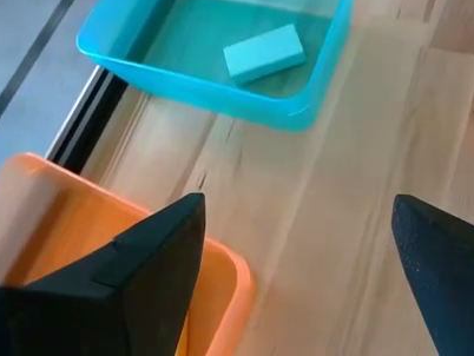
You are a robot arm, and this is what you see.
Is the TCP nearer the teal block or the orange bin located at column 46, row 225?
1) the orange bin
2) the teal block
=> 2)
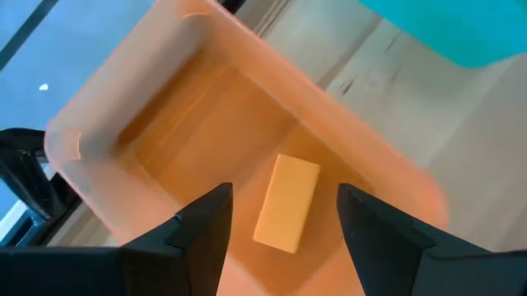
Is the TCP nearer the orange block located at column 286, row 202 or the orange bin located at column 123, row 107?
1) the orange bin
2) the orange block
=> 2)
